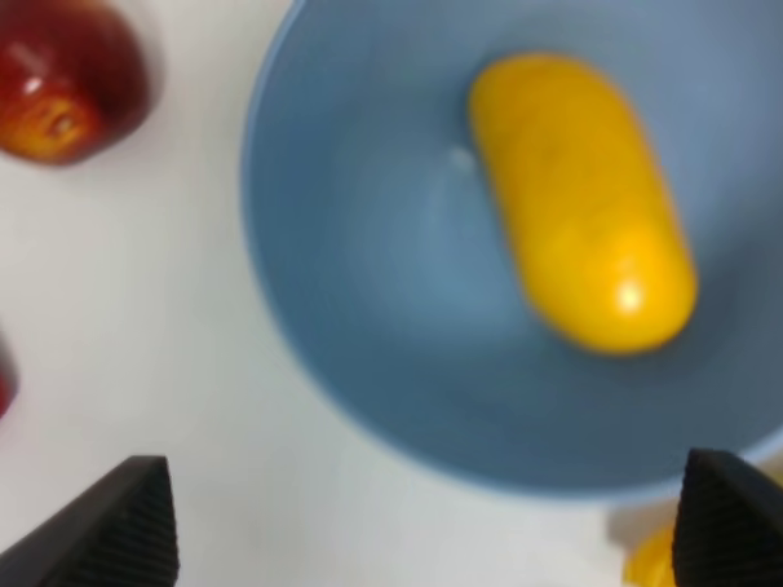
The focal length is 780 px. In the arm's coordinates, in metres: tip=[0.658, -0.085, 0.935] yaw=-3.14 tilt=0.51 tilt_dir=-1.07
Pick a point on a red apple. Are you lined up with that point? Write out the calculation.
Red apple: at (58, 78)
Where the gripper would land: (531, 434)
Offset right in the image ≈ -0.192 m
Offset up in the image ≈ 0.138 m
Image right, in the arm's axes = (cos(yaw), sin(yaw)) = (cos(-3.14), sin(-3.14)) = (-1.000, -0.002)
Image up, in the arm's axes = (-sin(yaw), cos(yaw)) = (0.002, -1.000)
Move = offset right × image right + offset up × image up = -0.192 × (-1.000, -0.002) + 0.138 × (0.002, -1.000) = (0.192, -0.138) m
Goal = tip + move = (0.658, -0.085) + (0.192, -0.138) = (0.850, -0.223) m
Length of the move = √(0.192² + (-0.138)²) = 0.236 m
Lined up (within 0.02 m)? 0.236 ≥ 0.02, so no
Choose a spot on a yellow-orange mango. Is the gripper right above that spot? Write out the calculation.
Yellow-orange mango: at (580, 202)
Where the gripper would land: (531, 434)
Offset right in the image ≈ 0.016 m
Offset up in the image ≈ 0.072 m
Image right, in the arm's axes = (cos(yaw), sin(yaw)) = (cos(-3.14), sin(-3.14)) = (-1.000, -0.002)
Image up, in the arm's axes = (-sin(yaw), cos(yaw)) = (0.002, -1.000)
Move = offset right × image right + offset up × image up = 0.016 × (-1.000, -0.002) + 0.072 × (0.002, -1.000) = (-0.016, -0.072) m
Goal = tip + move = (0.658, -0.085) + (-0.016, -0.072) = (0.642, -0.157) m
Length of the move = √((-0.016)² + (-0.072)²) = 0.074 m
Lined up (within 0.02 m)? 0.074 ≥ 0.02, so no
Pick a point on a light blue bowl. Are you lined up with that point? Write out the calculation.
Light blue bowl: at (361, 322)
Where the gripper would land: (531, 434)
Offset right in the image ≈ -0.060 m
Offset up in the image ≈ 0.037 m
Image right, in the arm's axes = (cos(yaw), sin(yaw)) = (cos(-3.14), sin(-3.14)) = (-1.000, -0.002)
Image up, in the arm's axes = (-sin(yaw), cos(yaw)) = (0.002, -1.000)
Move = offset right × image right + offset up × image up = -0.060 × (-1.000, -0.002) + 0.037 × (0.002, -1.000) = (0.060, -0.037) m
Goal = tip + move = (0.658, -0.085) + (0.060, -0.037) = (0.718, -0.122) m
Length of the move = √(0.060² + (-0.037)²) = 0.070 m
Lined up (within 0.02 m)? 0.070 ≥ 0.02, so no
